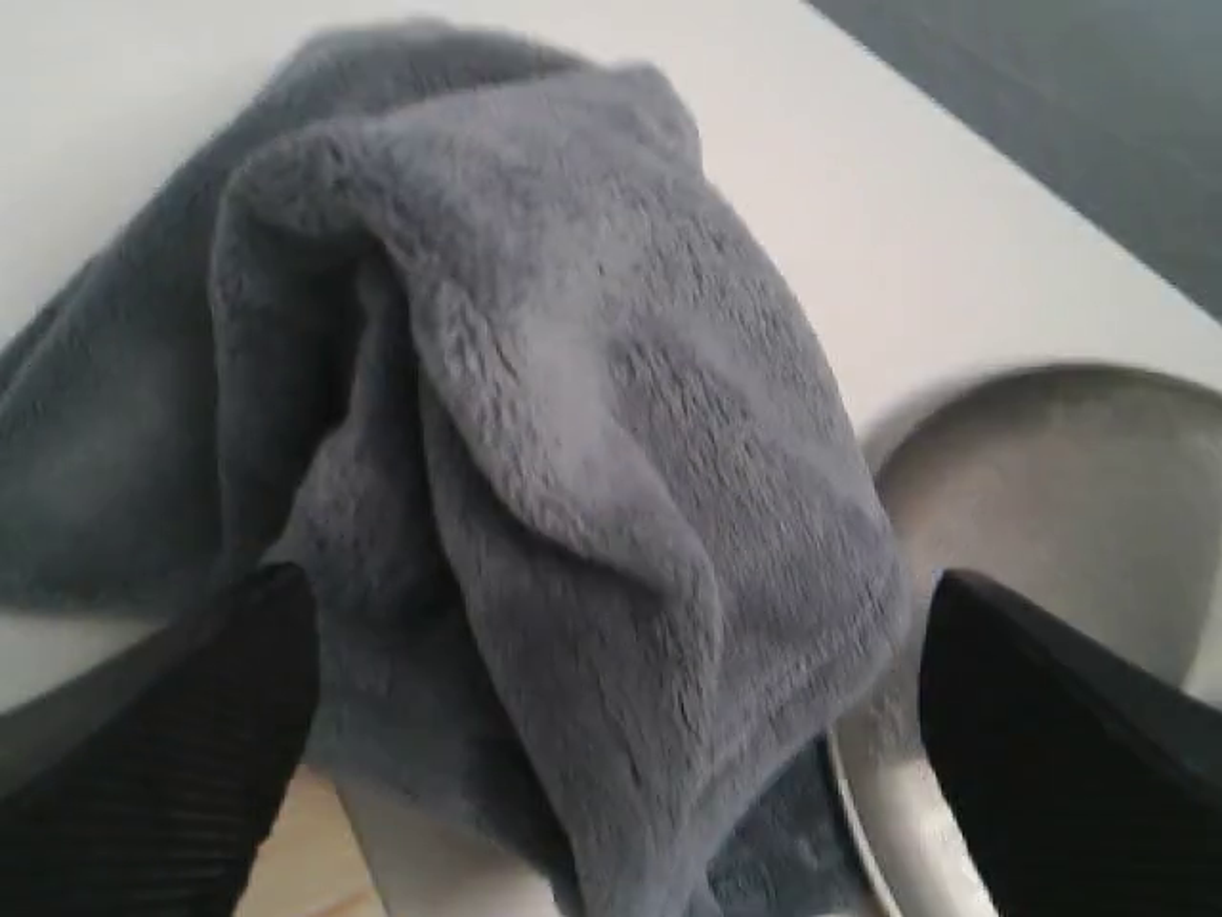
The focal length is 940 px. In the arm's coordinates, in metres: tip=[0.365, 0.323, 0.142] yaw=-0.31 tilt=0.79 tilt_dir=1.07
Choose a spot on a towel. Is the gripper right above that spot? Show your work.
Towel: pixel (443, 342)
Where the gripper would land: (554, 727)
Gap right in the picture ≈ -0.026 m
Gap up in the picture ≈ 0.057 m
Picture right, in the arm's axes = (cos(yaw), sin(yaw)) = (cos(-0.31), sin(-0.31)) = (0.952, -0.305)
Picture up, in the arm's axes = (-sin(yaw), cos(yaw)) = (0.305, 0.952)
Move = gap right * picture right + gap up * picture up = -0.026 * (0.952, -0.305) + 0.057 * (0.305, 0.952) = (-0.007, 0.062) m
New position = tip + move = (0.365, 0.323) + (-0.007, 0.062) = (0.358, 0.385) m
Distance to move = sqrt((-0.007)^2 + 0.062^2) = 0.062 m
Lined up (within 0.02 m)? 0.062 >= 0.02, so no
